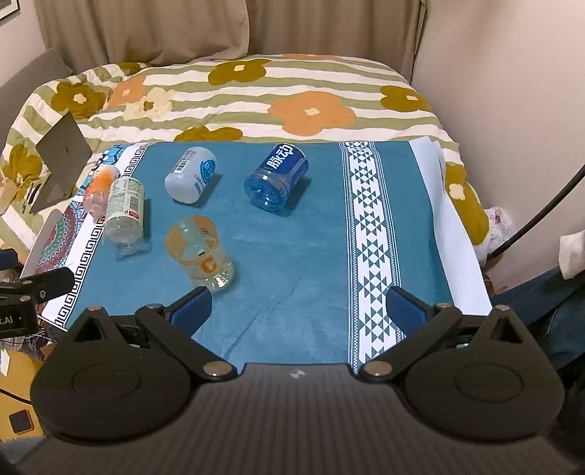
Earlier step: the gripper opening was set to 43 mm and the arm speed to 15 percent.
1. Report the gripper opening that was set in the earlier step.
The gripper opening was set to 43 mm.
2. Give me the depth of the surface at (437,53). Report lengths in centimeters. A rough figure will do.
95
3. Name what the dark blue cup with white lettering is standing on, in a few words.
The blue cloth
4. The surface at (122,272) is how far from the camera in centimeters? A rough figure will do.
33
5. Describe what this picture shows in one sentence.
A black robot gripper reaches over a blue cloth with a patterned strip, on which several plastic cups and cup-like containers stand, with a flowered, striped blanket and a curtain behind.
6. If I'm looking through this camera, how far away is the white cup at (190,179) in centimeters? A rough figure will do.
36
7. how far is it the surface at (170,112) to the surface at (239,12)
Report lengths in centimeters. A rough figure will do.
60
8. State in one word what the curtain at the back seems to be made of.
Fabric
